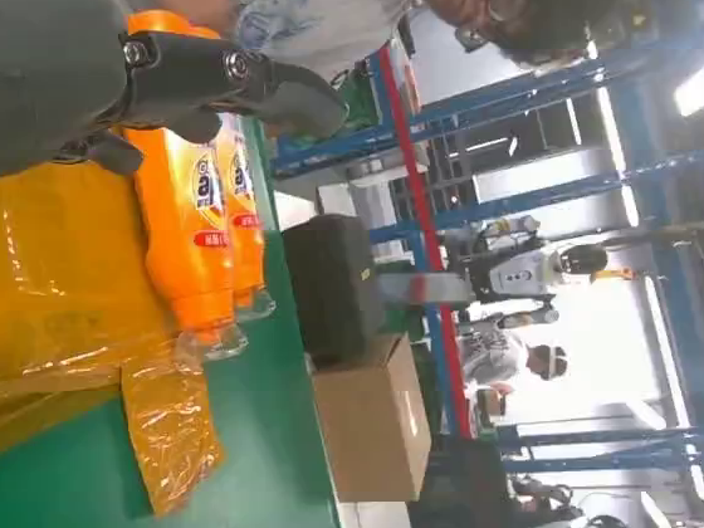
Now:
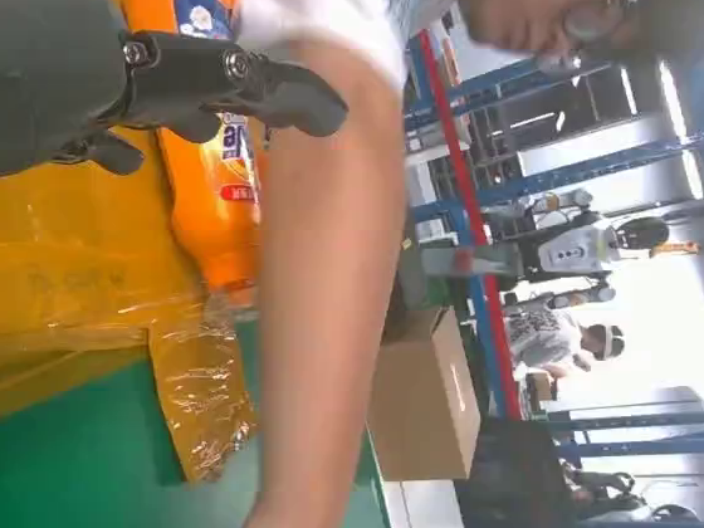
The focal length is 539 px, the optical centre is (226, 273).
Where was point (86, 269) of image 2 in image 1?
[64, 313]
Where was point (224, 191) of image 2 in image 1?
[197, 238]
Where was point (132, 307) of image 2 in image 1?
[106, 347]
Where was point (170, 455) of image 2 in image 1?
[139, 490]
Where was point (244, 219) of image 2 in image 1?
[216, 263]
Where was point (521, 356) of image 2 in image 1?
[472, 374]
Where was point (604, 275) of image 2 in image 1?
[549, 298]
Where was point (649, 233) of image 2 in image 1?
[590, 259]
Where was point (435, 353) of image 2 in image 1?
[389, 382]
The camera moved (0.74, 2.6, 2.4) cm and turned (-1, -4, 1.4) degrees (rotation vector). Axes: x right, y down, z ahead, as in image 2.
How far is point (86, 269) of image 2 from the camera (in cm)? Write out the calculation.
In image 1: (64, 313)
Lens distortion: small
Without the rotation = (64, 313) rotated by (1, 4, -1.4) degrees = (105, 306)
Disparity in y = 306 - 269 = 37 px
Pixels from centre = 306 - 273 = 33 px
Depth = (focal length × move down - pixels from centre × move ahead) / disparity = (539 × 2.6 - 33 × 2.4) / 37 = (1401.4 - 79.2) / 37 = 1322.2 / 37 = 35.7 cm
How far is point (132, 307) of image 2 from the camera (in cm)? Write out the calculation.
In image 1: (106, 347)
Lens distortion: small
Without the rotation = (106, 347) rotated by (1, 4, -1.4) degrees = (147, 339)
Disparity in y = 339 - 307 = 32 px
Pixels from centre = 339 - 273 = 66 px
Depth = (focal length × move down - pixels from centre × move ahead) / disparity = (539 × 2.6 - 66 × 2.4) / 32 = (1401.4 - 158.4) / 32 = 1243 / 32 = 38.8 cm
